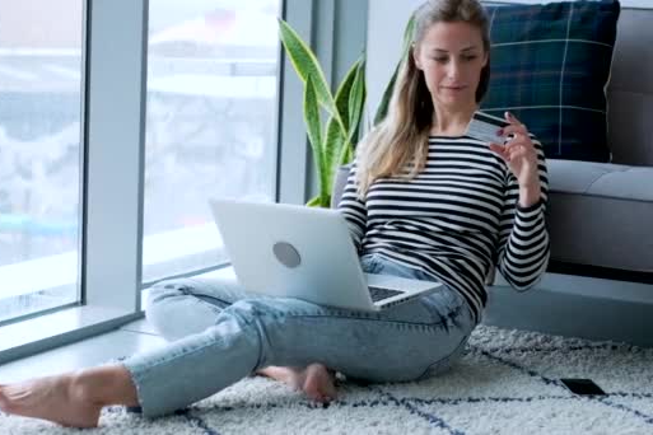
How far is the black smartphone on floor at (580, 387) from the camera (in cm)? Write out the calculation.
Endpoints: (560, 379), (606, 395)
Actual size ≈ 9.7 cm
Size in pixels = √((606 - 560)² + (395 - 379)²) = 49 px
Focal length ≈ 1210 px
Depth = focal length × actual size / size in pixels = 1210 × 9.7 / 49 = 239.5 cm
